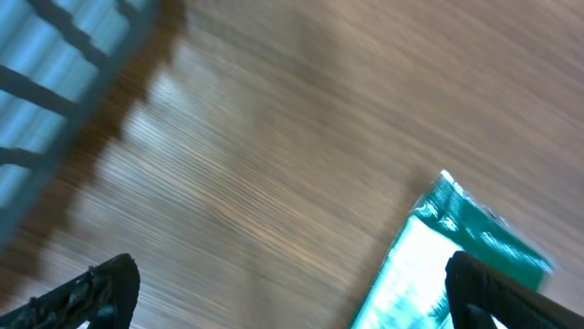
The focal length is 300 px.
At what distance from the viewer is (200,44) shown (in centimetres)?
24.4

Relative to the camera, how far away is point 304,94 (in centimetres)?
25.2

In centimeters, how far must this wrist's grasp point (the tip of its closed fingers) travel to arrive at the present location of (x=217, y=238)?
14.8

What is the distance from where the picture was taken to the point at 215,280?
226 millimetres

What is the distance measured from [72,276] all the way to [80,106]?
12.2cm

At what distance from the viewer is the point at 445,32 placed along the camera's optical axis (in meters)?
0.279

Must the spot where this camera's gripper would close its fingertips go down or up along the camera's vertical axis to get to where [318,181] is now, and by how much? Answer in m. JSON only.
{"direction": "up", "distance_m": 0.021}

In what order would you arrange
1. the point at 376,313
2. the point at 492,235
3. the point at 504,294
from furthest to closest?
the point at 492,235 → the point at 376,313 → the point at 504,294

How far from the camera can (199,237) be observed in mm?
228

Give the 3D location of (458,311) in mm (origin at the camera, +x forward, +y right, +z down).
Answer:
(87, 49, 43)

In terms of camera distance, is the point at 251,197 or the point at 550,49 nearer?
the point at 251,197

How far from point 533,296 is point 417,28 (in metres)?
0.268

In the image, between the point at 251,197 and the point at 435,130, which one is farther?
the point at 435,130

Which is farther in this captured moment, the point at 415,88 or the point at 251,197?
the point at 415,88

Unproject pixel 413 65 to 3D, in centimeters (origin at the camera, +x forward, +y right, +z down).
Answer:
(27.0, 11.1, -9.2)

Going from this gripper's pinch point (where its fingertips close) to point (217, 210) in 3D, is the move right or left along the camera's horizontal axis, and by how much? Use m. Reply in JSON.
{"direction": "left", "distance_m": 0.058}

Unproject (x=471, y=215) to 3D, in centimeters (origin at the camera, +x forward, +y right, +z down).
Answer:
(25.2, 15.3, 4.3)

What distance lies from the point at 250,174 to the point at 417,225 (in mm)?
144

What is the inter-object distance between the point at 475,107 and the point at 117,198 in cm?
31.8

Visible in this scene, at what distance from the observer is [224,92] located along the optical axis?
243mm

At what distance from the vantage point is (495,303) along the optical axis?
0.233ft

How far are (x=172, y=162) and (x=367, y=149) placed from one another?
0.161 meters

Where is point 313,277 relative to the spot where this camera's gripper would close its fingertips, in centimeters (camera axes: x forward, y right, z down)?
(14.1, 1.8, 5.6)

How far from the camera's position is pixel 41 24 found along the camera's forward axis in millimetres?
135

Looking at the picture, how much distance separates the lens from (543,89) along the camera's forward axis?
28.8 centimetres

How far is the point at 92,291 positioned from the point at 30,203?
0.199m

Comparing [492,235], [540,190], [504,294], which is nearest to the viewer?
[504,294]
